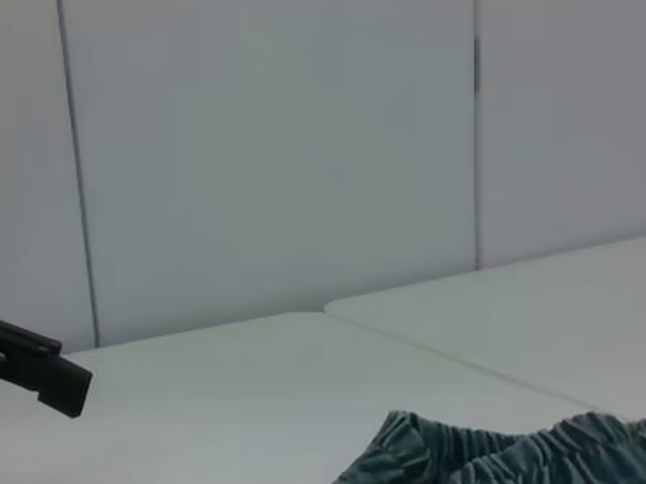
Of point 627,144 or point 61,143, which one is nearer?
point 61,143

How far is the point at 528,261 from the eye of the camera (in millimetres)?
1047

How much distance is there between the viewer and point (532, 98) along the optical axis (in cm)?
101.3

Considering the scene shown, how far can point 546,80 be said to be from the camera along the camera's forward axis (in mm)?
1017

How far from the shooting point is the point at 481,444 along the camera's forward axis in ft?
1.609

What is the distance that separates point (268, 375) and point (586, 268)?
0.384m

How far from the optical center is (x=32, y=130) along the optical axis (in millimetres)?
795

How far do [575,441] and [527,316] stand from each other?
385 mm

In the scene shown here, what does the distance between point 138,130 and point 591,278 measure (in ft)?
1.389

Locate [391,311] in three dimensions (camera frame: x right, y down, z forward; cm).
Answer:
(5.8, 5.9, 89.8)

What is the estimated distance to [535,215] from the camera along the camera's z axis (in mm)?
1043

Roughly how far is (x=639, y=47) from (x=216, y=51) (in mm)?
446

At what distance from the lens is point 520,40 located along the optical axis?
0.994 metres

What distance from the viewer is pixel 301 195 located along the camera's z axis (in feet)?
3.008

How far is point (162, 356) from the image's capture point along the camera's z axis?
0.808 meters

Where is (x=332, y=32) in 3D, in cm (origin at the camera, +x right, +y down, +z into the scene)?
(0.8, -17.7, 90.0)

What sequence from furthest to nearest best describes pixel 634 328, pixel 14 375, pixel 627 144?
1. pixel 627 144
2. pixel 634 328
3. pixel 14 375

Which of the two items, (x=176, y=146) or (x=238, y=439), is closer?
(x=238, y=439)

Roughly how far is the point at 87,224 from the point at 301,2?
0.255 m

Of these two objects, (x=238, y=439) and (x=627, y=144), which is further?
(x=627, y=144)

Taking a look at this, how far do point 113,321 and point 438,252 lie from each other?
1.046 ft

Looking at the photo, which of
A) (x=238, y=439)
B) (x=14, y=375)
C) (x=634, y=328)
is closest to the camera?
(x=14, y=375)

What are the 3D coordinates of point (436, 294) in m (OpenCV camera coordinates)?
(0.101, 0.046, 0.941)
